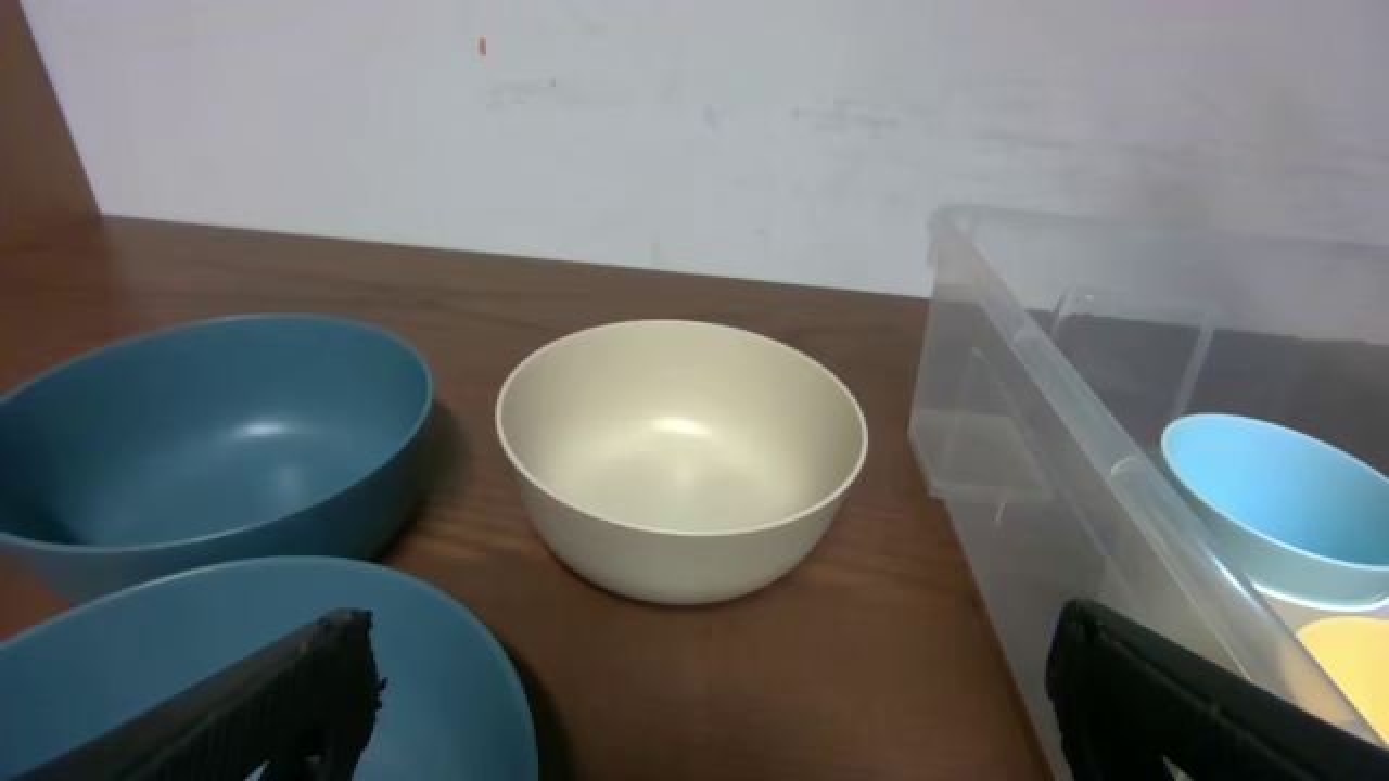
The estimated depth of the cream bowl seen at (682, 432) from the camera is 40 centimeters.
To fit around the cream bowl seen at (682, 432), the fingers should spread 16 centimeters.
